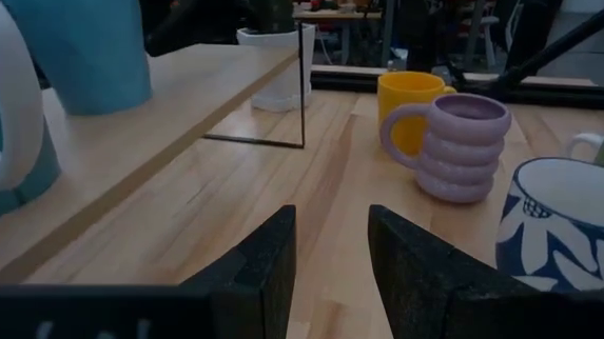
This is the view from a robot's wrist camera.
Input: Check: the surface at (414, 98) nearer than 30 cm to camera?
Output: No.
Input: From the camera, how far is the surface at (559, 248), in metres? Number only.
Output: 0.215
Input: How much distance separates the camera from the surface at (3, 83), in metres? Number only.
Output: 0.125
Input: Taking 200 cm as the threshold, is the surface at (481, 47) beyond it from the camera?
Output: Yes.
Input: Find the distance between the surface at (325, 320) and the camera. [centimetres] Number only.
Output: 27.4
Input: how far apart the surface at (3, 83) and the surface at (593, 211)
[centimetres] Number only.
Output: 35.1
